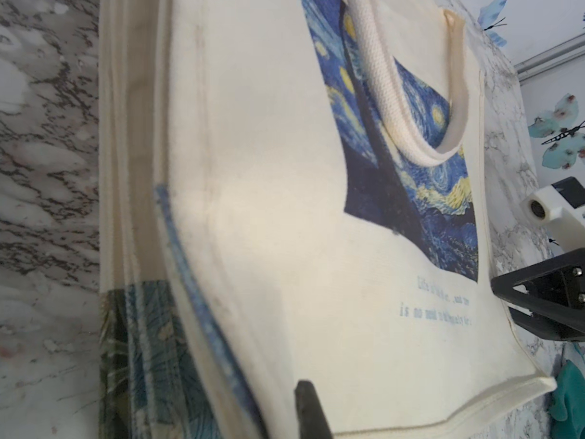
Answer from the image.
Estimate the camera's range to the surface at 212,32. [m] Round it. 0.11
How far is the surface at 212,32 away from the surface at 393,344? [m] Round it. 0.14
If I'm looking through this camera, how far away is the surface at 447,213? [m] Round it. 0.22
Roughly how far is the surface at 402,102 from the surface at 449,110 in the actual scene? [m] Round it. 0.10
distance the surface at 24,61 and the surface at 453,122
[m] Round it. 0.26
Tell me the distance between the camera and the surface at 453,122. [m] Round it. 0.24
